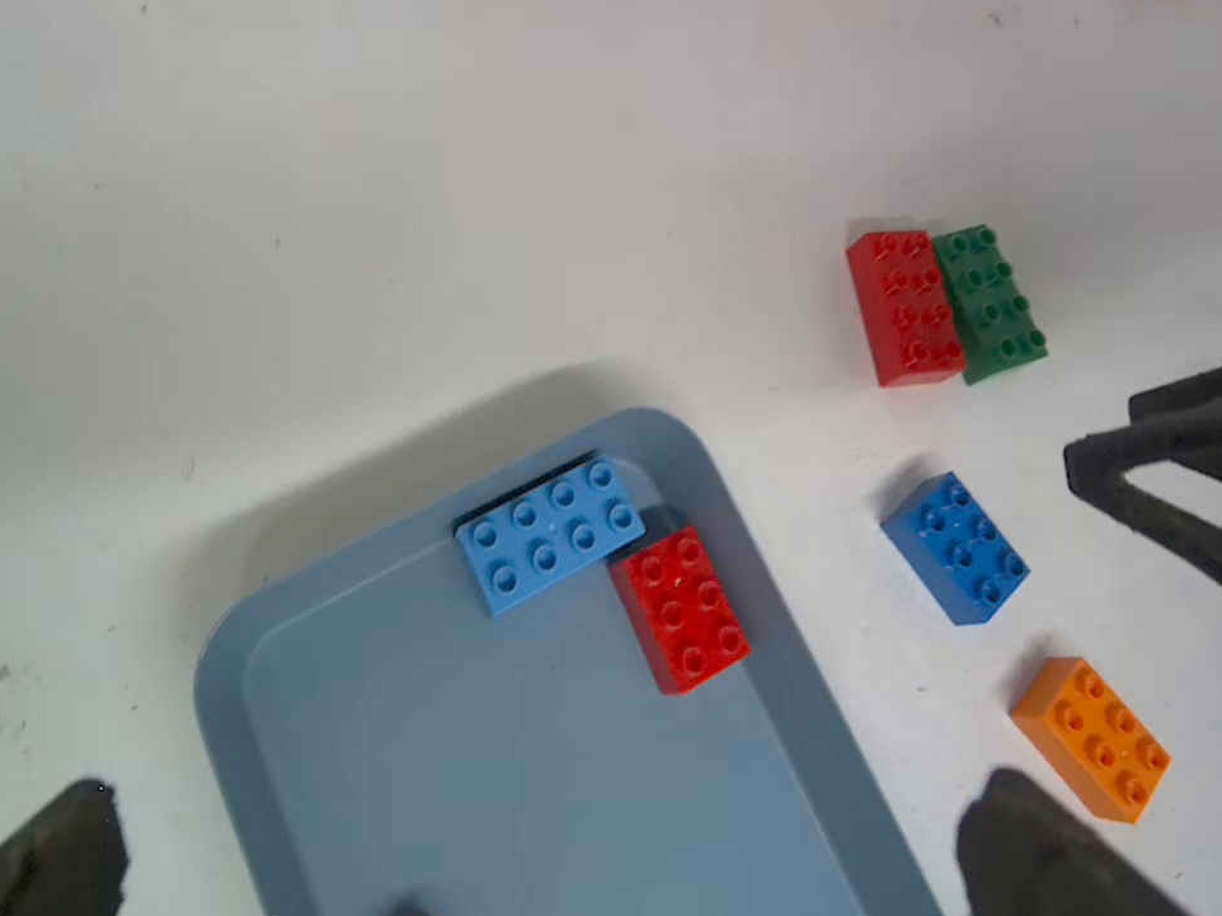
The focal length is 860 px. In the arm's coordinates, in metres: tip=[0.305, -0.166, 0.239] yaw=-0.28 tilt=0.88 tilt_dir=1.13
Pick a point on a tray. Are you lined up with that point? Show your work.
Tray: at (469, 770)
Where the gripper would land if lowered vertically: (434, 752)
Error right in the picture ≈ 0.012 m
Error up in the picture ≈ -0.006 m
Picture right, in the arm's axes = (cos(yaw), sin(yaw)) = (cos(-0.28), sin(-0.28)) = (0.961, -0.276)
Picture up, in the arm's axes = (-sin(yaw), cos(yaw)) = (0.276, 0.961)
Move = error right × picture right + error up × picture up = 0.012 × (0.961, -0.276) + (-0.006) × (0.276, 0.961) = (0.010, -0.009) m
New position = tip + move = (0.305, -0.166) + (0.010, -0.009) = (0.315, -0.175) m
Distance to move = √(0.010² + (-0.009)²) = 0.013 m
Lined up (within 0.02 m)? 0.013 < 0.02, so yes
